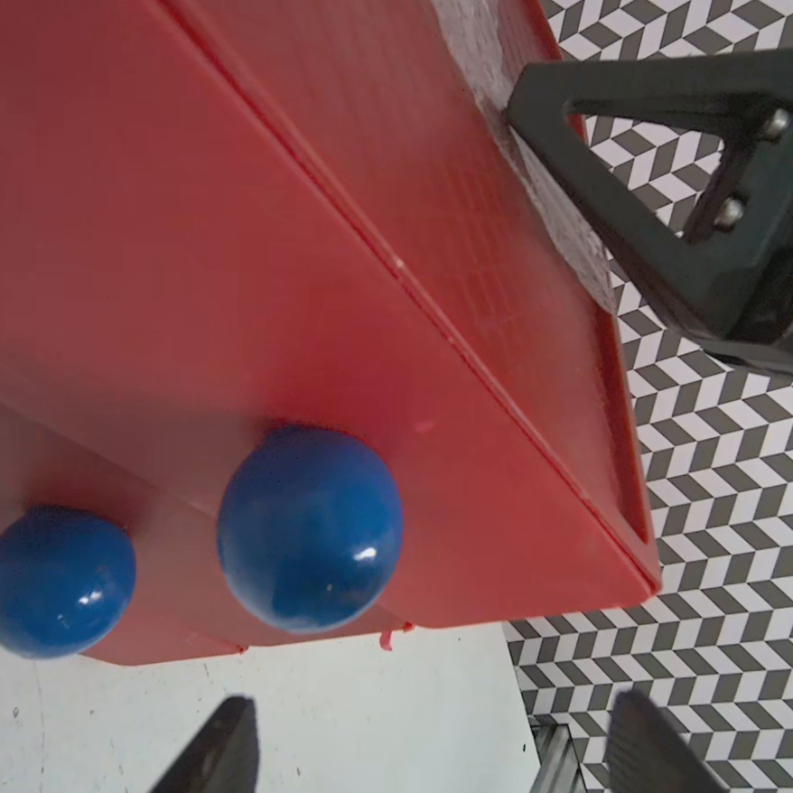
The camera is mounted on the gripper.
The true width of the top knob is 0.03 m.
Measured from the camera, the top knob is 0.09 m away.
